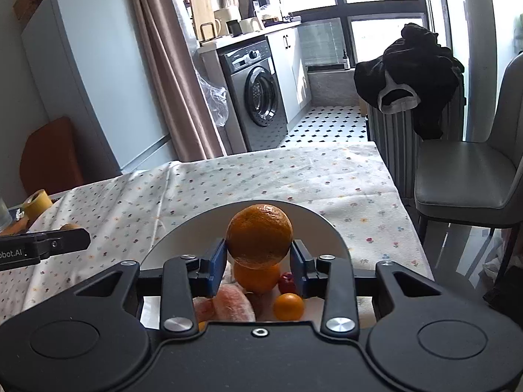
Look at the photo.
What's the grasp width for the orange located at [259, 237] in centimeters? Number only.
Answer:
3.3
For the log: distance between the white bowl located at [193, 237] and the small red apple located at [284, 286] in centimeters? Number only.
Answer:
12.4
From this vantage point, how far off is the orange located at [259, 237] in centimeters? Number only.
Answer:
12.9
